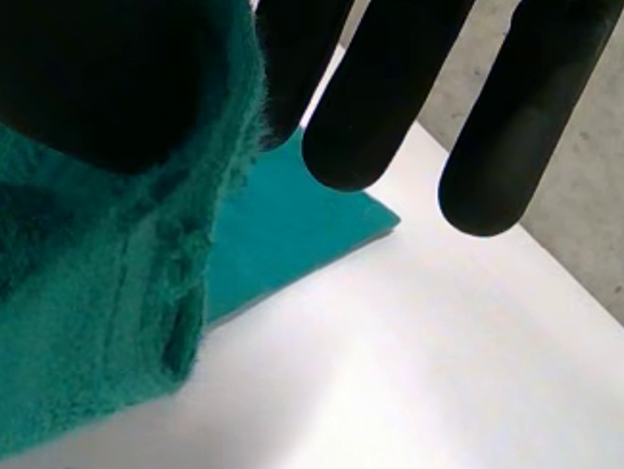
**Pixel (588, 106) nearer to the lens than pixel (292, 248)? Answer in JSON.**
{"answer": false}

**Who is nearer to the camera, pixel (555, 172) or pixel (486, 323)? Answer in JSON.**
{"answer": "pixel (486, 323)"}

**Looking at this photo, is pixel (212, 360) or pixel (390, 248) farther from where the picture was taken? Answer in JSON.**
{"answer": "pixel (390, 248)"}

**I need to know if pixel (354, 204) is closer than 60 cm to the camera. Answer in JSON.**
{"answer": true}

